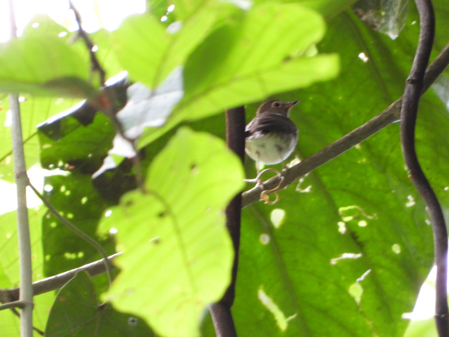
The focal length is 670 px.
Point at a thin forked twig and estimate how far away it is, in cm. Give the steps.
Position in the image: (76, 232)
Edge pixels: (28, 182), (112, 282)
Apparent size = √((112 - 28)² + (282 - 182)²) = 131 px
Actual size ≈ 13.5 cm
Depth = focal length × actual size / apparent size = 670 × 13.5 / 131 = 69.0 cm
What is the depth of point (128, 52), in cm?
43.4
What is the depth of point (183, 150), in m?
0.426
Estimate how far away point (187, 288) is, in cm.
44.5
